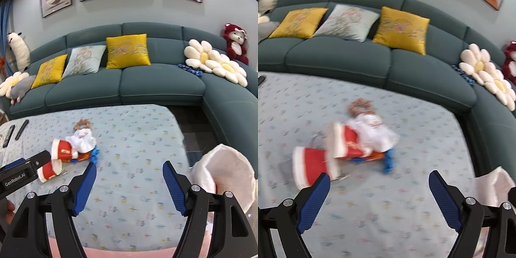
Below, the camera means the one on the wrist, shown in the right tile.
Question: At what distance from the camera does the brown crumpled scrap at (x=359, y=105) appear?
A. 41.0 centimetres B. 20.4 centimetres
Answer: A

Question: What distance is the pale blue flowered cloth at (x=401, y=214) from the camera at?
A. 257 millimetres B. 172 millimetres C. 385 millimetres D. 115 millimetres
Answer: A

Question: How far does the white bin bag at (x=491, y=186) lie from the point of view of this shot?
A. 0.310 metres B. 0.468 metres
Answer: A

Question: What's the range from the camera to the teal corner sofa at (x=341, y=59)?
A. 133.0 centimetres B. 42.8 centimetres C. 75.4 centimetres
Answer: C

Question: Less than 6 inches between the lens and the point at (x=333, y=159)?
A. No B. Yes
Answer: A

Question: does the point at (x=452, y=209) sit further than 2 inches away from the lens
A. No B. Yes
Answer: B

